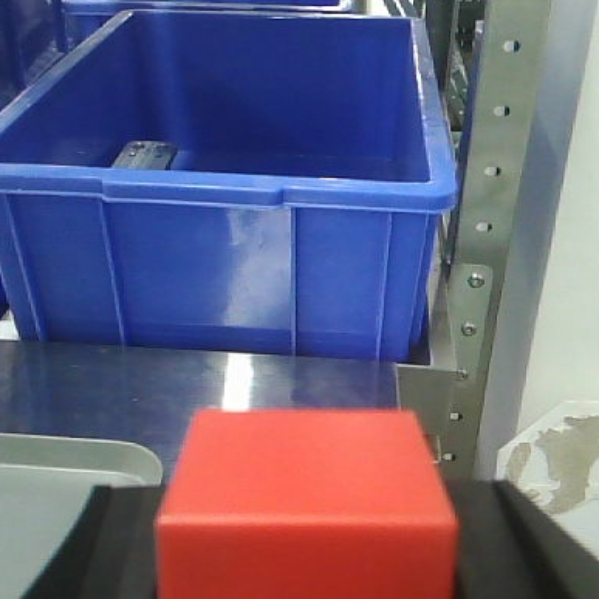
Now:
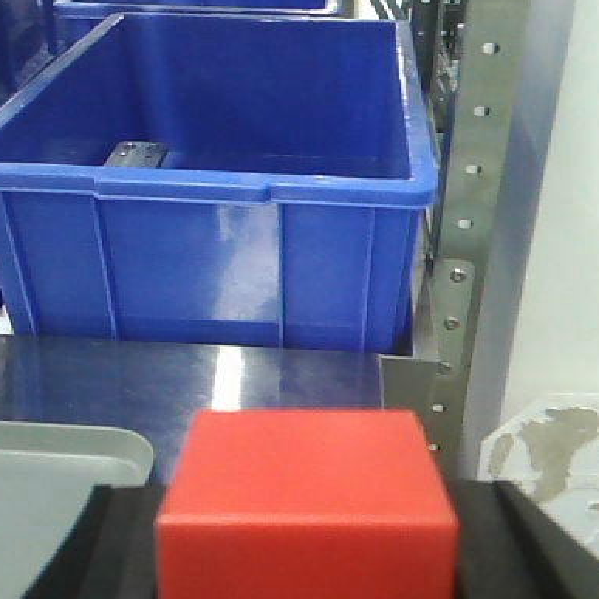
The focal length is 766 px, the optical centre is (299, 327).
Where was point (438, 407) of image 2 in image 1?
[455, 416]
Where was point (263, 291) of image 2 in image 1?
[276, 297]
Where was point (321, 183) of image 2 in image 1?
[335, 186]
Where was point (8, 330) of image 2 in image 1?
[14, 335]
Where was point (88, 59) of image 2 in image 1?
[98, 57]
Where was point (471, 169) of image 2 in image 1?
[490, 171]
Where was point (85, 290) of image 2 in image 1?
[93, 295]
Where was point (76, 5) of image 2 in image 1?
[85, 1]
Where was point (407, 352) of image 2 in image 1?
[424, 360]
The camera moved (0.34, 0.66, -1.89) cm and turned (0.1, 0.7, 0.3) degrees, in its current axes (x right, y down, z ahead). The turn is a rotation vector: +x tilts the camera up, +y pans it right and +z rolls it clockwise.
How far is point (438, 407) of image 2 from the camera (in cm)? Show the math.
Same point in image 1: (455, 416)
Lens distortion: small
Corrected for the turn = (455, 416) rotated by (-0.1, -0.7, -0.3) degrees = (446, 416)
Shift in y = 416 - 407 = 9 px, too small to triangulate
Depth by eye ~ 76.9 cm
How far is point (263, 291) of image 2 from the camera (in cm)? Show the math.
Same point in image 1: (276, 297)
Lens distortion: small
Corrected for the turn = (276, 297) rotated by (-0.1, -0.7, -0.3) degrees = (266, 298)
Shift in y = 298 - 291 = 7 px, too small to triangulate
Depth by eye ~ 58.5 cm
